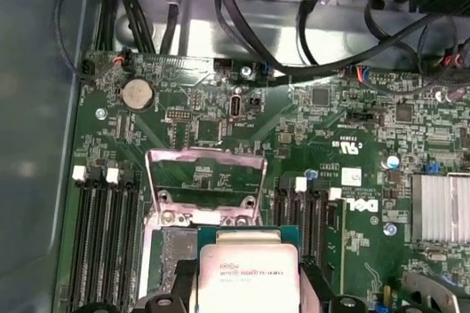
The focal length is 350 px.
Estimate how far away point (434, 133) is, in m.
0.238
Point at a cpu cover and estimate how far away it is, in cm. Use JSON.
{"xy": [205, 155], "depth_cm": 23.3}
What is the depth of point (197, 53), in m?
0.257
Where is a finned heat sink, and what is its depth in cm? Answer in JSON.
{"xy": [450, 210], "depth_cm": 22.0}
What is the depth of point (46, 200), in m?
0.208
